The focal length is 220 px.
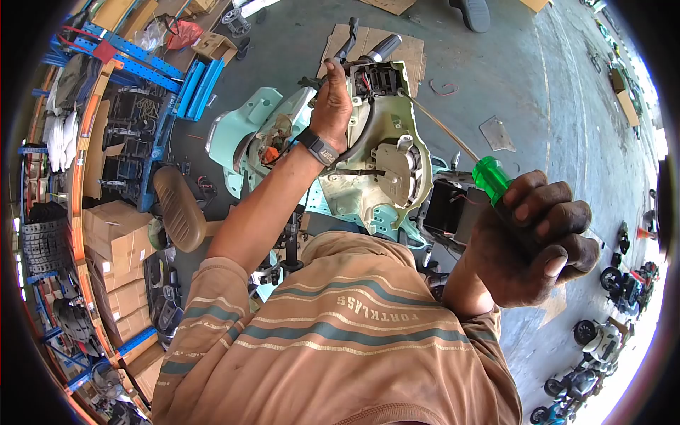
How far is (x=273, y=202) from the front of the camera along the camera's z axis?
287 millimetres

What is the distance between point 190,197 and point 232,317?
3.755ft

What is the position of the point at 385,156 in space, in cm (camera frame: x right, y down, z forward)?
(7.8, -9.5, 36.8)

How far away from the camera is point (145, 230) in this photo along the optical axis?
4.240 ft

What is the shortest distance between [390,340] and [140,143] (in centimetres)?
225.7

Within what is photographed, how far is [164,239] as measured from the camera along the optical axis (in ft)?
4.382

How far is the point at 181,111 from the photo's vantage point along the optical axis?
4.340 ft

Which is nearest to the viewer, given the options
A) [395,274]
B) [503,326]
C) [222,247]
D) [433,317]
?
[433,317]

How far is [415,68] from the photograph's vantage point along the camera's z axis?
1318 mm

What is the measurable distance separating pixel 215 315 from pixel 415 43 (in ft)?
6.517

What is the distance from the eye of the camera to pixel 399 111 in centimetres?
31.7

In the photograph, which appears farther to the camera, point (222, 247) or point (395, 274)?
point (395, 274)

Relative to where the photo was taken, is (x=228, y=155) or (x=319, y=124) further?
(x=228, y=155)

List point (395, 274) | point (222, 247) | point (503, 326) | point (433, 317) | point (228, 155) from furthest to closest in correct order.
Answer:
point (503, 326)
point (228, 155)
point (395, 274)
point (222, 247)
point (433, 317)

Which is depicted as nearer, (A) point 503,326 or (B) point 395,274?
(B) point 395,274

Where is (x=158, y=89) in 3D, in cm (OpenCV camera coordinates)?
(-167.4, -111.4, 122.7)

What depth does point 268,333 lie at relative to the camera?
191mm

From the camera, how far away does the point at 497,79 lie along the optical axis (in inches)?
49.92

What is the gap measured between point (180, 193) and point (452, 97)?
1.949 metres

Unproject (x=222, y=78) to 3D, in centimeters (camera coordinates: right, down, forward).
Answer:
(-102.3, -114.8, 143.2)

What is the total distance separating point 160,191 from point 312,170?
1.379 metres

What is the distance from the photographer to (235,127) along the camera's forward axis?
614mm

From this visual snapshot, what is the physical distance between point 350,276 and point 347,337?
0.109 metres
